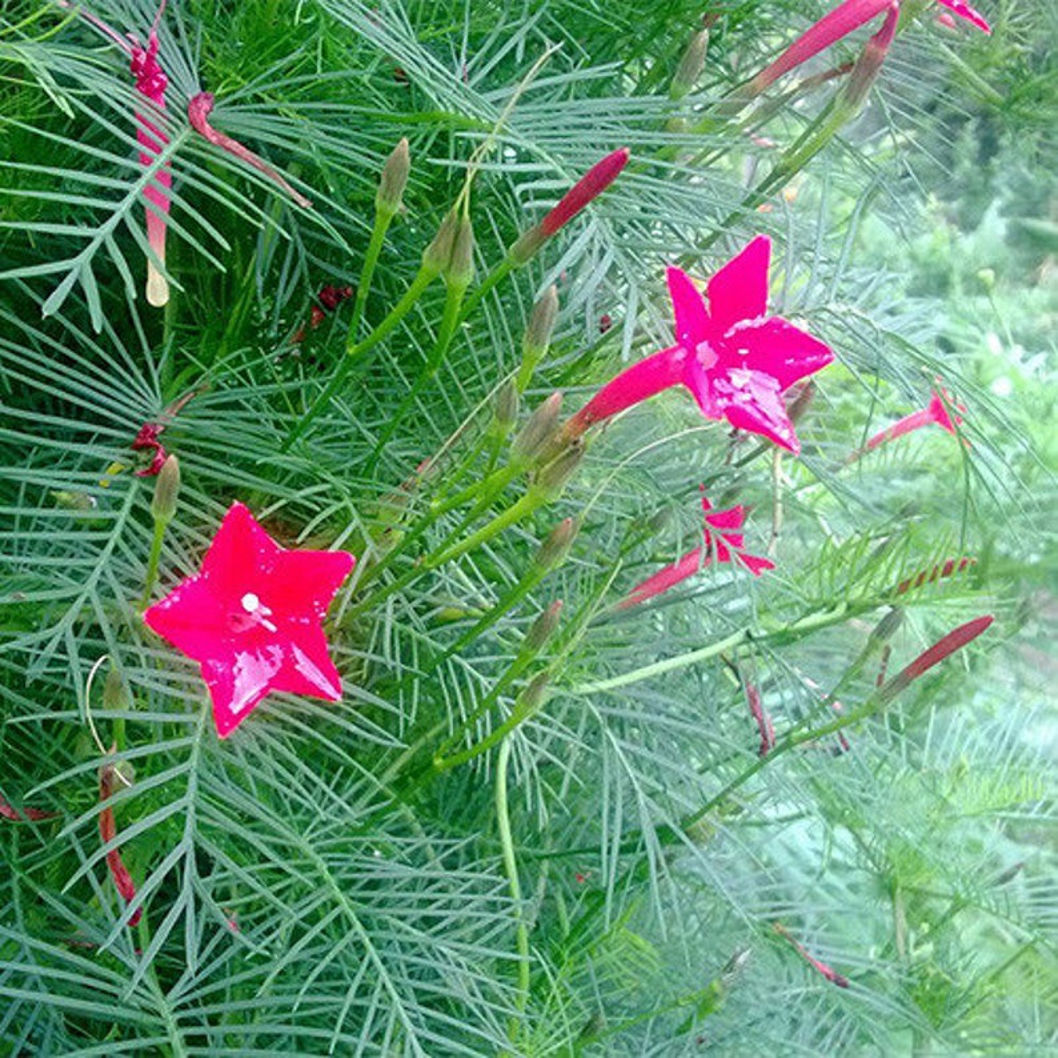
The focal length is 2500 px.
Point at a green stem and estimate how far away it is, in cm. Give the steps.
Pixel: (512, 885)
Edges: (501, 746), (517, 1037)
Apparent size = √((517 − 501)² + (1037 − 746)²) = 291 px
Real size ≈ 3.0 cm
Depth = focal length × real size ÷ apparent size = 2500 × 3.0 ÷ 291 = 25.8 cm
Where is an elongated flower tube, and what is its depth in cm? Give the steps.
Pixel: (722, 353)
Edges: (565, 425), (792, 324)
Apparent size = √((792 − 565)² + (425 − 324)²) = 248 px
Real size ≈ 2.4 cm
Depth = focal length × real size ÷ apparent size = 2500 × 2.4 ÷ 248 = 24.2 cm
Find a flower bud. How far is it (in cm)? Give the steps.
Pixel: (538, 335)
Edges: (520, 389), (553, 284)
Apparent size = √((553 − 520)² + (389 − 284)²) = 110 px
Real size ≈ 1.0 cm
Depth = focal length × real size ÷ apparent size = 2500 × 1.0 ÷ 110 = 22.7 cm
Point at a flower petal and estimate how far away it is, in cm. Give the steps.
Pixel: (780, 349)
Edges: (725, 335), (829, 363)
Apparent size = √((829 − 725)² + (363 − 335)²) = 108 px
Real size ≈ 1.0 cm
Depth = focal length × real size ÷ apparent size = 2500 × 1.0 ÷ 108 = 23.1 cm
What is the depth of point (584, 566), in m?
0.284
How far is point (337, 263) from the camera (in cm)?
27.3
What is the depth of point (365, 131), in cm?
25.4
